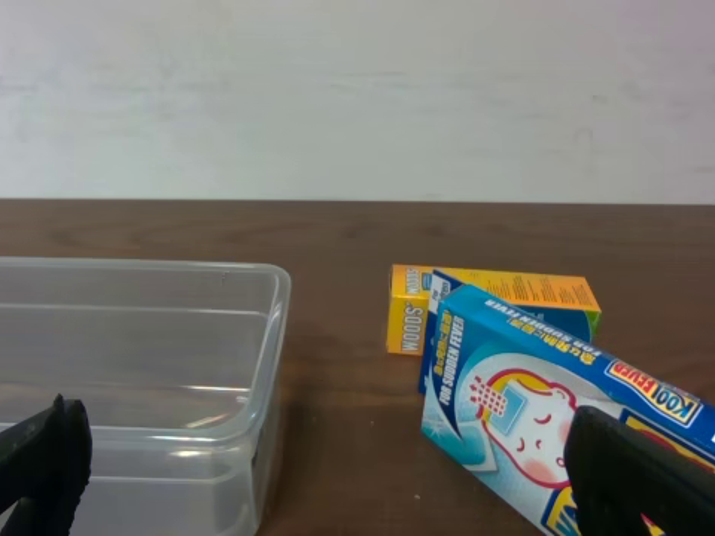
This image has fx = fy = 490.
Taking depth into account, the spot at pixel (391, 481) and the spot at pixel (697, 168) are 56.7 cm apart.
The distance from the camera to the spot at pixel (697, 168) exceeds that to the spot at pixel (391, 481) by 33.0 cm.
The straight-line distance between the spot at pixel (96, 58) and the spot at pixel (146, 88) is 6.2 cm.
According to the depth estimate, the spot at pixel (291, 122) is 56.7 cm from the camera.
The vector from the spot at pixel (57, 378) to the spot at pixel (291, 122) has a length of 37.1 cm.
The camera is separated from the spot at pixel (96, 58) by 52.5 cm.
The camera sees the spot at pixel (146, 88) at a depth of 54.2 cm.
